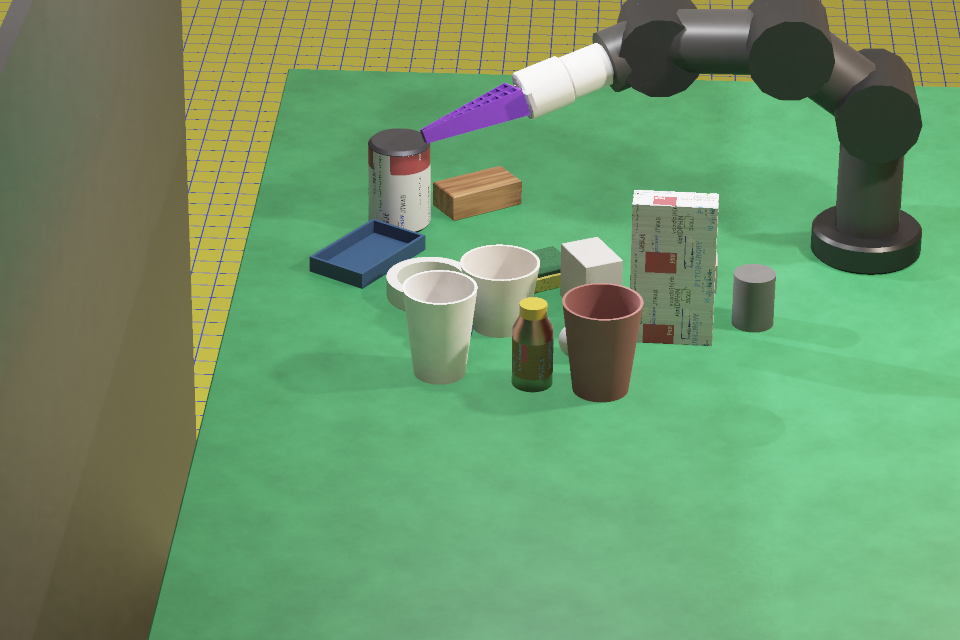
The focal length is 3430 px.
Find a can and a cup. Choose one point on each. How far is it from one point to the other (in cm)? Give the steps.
Can: at (399, 178), depth ≈ 403.9 cm
Cup: at (500, 285), depth ≈ 380.7 cm
Gap across the image ≈ 17.4 cm
Depth gap = 403.9 - 380.7 = 23.2 cm
Straight-line distance = √(gap across the image² + depth gap²) = √(17.4² + 23.2²) = 29.0 cm
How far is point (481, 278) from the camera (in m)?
3.807
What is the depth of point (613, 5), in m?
6.823
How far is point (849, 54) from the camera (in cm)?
392.0
